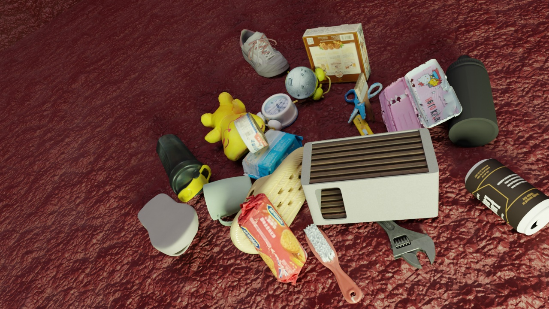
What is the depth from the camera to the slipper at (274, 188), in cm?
82.4
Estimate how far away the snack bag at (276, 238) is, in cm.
72.4
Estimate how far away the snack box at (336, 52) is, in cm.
99.8
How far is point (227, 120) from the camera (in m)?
0.965
